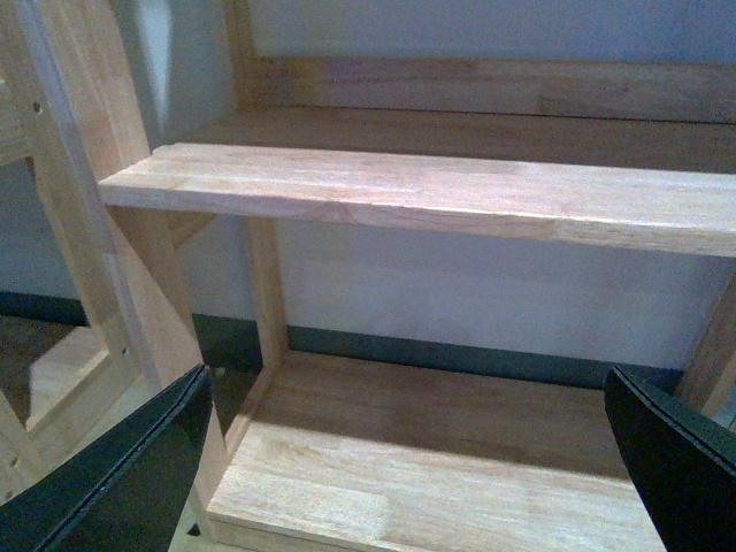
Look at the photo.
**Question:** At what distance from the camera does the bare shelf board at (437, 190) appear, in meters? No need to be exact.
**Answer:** 0.29 meters or so.

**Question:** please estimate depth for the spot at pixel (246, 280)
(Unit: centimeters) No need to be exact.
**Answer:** Estimated at 70 centimeters.

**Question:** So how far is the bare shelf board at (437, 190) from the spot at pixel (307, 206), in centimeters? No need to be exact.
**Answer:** Around 8 centimeters.

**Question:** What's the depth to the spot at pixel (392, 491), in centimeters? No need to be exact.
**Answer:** Maybe 56 centimeters.

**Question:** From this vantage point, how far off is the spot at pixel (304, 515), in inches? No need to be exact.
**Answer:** I'd estimate 21 inches.

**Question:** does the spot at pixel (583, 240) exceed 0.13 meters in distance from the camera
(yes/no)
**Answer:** yes

